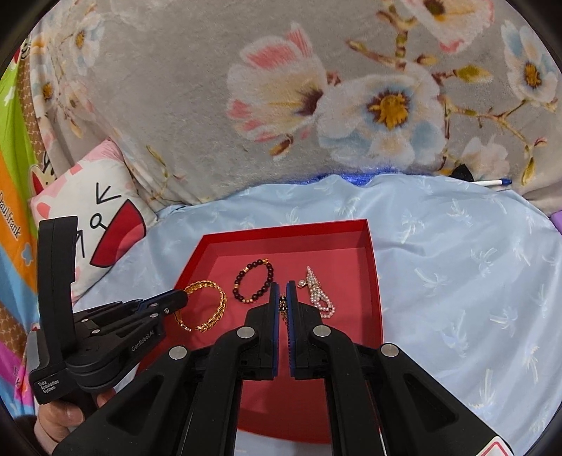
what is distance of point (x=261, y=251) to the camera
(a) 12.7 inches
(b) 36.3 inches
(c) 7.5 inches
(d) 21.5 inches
(a) 12.7 inches
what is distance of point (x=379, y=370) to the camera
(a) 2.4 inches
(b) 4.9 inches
(a) 2.4 inches
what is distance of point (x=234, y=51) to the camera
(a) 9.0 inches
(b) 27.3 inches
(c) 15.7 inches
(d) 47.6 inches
(a) 9.0 inches
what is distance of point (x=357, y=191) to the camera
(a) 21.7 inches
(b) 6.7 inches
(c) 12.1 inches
(c) 12.1 inches
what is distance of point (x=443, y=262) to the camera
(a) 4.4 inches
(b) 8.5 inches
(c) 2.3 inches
(b) 8.5 inches
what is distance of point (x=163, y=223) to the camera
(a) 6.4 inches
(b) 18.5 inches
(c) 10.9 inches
(b) 18.5 inches
